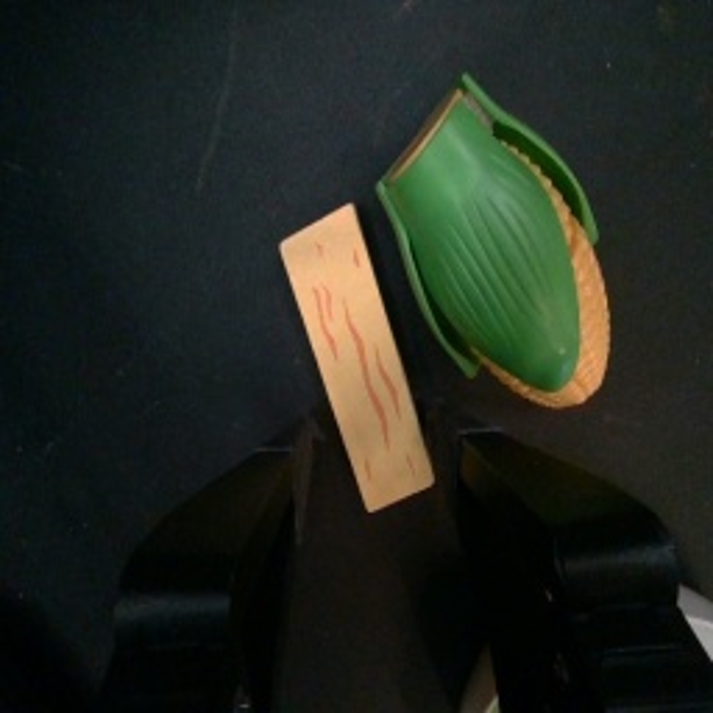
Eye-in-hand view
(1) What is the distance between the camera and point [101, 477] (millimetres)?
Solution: around 174 mm
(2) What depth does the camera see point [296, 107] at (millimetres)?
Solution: around 140 mm
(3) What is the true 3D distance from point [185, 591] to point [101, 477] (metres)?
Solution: around 0.129 m
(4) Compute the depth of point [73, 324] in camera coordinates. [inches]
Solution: around 6.4 in
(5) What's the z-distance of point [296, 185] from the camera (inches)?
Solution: around 5.7 in
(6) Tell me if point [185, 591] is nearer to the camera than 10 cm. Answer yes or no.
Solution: yes
